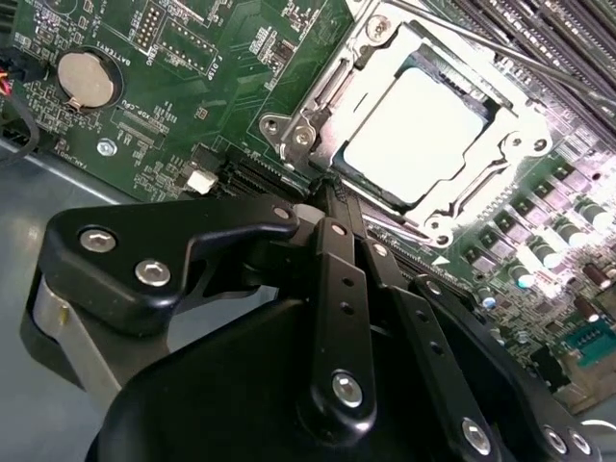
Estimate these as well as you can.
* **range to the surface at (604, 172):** 6.4 inches
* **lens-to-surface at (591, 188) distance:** 6.4 inches
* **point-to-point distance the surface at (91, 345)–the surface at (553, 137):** 6.9 inches
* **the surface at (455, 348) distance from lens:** 4.1 inches
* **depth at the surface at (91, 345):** 2.7 inches
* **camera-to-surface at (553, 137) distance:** 6.1 inches
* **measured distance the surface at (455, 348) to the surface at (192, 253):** 2.9 inches
